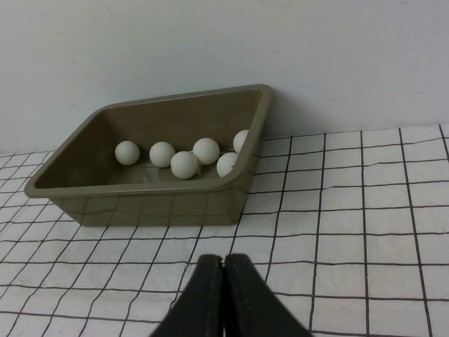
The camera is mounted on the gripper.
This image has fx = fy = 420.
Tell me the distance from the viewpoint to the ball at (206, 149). 61.0 cm
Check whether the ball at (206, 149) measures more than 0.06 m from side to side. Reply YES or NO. NO
